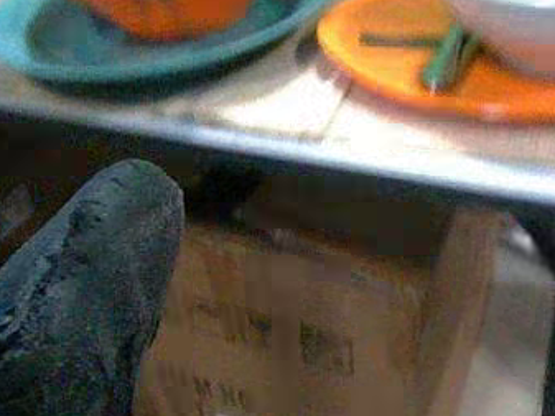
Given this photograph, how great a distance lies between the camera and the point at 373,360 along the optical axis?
0.56 m

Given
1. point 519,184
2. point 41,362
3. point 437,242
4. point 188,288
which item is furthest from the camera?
point 188,288

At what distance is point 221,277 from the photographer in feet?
1.90

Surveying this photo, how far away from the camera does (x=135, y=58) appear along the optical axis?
1.373 feet

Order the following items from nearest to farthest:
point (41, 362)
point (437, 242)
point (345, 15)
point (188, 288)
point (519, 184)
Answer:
point (41, 362) → point (519, 184) → point (345, 15) → point (437, 242) → point (188, 288)

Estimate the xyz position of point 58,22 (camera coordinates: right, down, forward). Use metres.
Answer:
(-0.148, -0.126, 0.458)

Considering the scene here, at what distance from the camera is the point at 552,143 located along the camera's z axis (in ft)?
0.94

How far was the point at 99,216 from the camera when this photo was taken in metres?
0.08

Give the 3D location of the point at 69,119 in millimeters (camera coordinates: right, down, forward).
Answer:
(-115, -50, 381)

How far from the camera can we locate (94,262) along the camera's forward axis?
7.5cm

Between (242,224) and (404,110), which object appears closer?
(404,110)

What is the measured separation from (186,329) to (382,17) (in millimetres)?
377

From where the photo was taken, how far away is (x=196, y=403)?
75.3 centimetres

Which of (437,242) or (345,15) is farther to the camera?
(437,242)

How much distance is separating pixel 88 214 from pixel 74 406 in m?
0.02

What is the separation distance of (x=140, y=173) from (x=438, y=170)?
0.21 meters

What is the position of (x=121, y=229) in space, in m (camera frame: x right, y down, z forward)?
(-0.019, 0.002, 0.083)

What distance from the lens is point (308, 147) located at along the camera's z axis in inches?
12.55

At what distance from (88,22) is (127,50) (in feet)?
0.19

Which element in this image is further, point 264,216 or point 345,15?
point 264,216

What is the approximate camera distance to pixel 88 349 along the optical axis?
7.1cm

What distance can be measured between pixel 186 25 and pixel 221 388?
1.366 ft

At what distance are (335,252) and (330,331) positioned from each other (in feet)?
0.26
